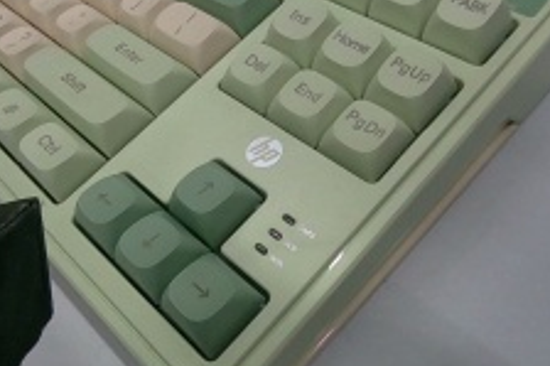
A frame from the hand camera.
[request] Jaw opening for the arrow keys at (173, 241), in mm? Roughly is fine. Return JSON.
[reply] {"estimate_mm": 16}
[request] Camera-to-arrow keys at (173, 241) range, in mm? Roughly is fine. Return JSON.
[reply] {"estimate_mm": 127}
